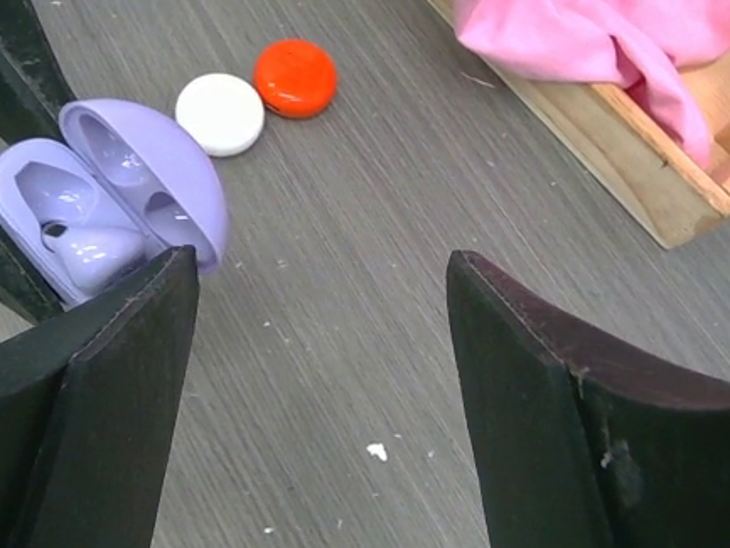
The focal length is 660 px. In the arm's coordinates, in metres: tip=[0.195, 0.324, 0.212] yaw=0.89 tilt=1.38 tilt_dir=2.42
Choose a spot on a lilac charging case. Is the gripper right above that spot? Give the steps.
Lilac charging case: at (130, 169)
Spot straight below the gripper: (239, 414)
Gap right in the picture ≈ -0.043 m
Gap up in the picture ≈ 0.014 m
Picture right, in the arm's axes = (cos(yaw), sin(yaw)) = (cos(0.89), sin(0.89)) = (0.629, 0.777)
Picture up, in the arm's axes = (-sin(yaw), cos(yaw)) = (-0.777, 0.629)
Move = gap right * picture right + gap up * picture up = -0.043 * (0.629, 0.777) + 0.014 * (-0.777, 0.629) = (-0.038, -0.025) m
Target = tip + move = (0.195, 0.324) + (-0.038, -0.025) = (0.157, 0.299) m
Length of the move = sqrt((-0.038)^2 + (-0.025)^2) = 0.045 m
Lined up (within 0.02 m)? 0.045 >= 0.02, so no
